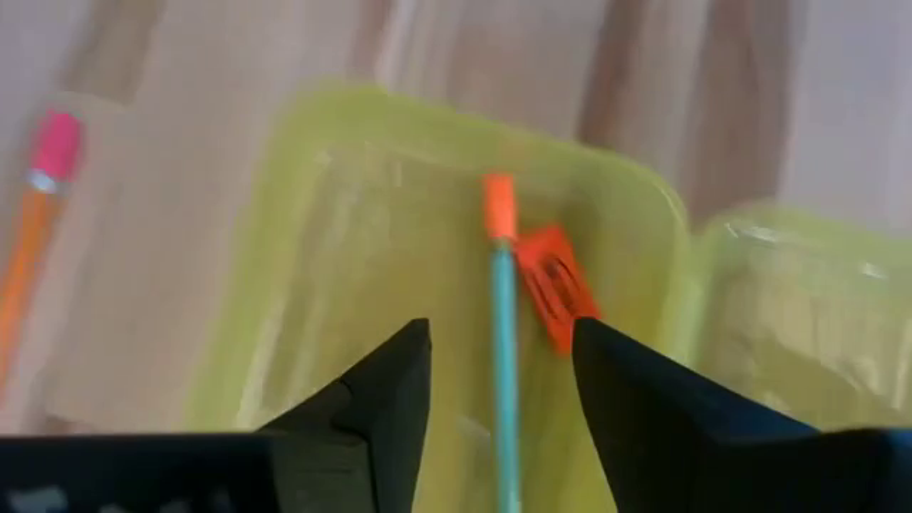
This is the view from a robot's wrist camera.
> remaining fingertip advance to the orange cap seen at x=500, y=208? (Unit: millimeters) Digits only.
78
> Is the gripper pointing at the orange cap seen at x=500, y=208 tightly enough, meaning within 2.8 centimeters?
Yep.
